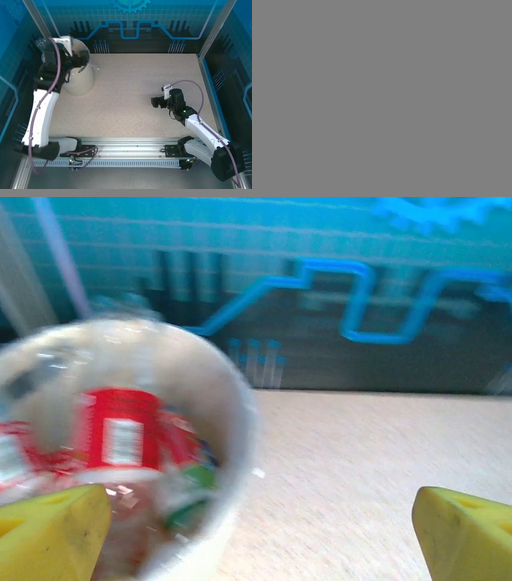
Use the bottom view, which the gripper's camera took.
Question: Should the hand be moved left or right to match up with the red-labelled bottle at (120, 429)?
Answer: left

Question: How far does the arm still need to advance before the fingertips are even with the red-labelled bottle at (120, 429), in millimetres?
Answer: 128 mm

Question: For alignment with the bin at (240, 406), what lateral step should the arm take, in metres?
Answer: left by 0.019 m

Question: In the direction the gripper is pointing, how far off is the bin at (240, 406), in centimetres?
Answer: 18.0 cm

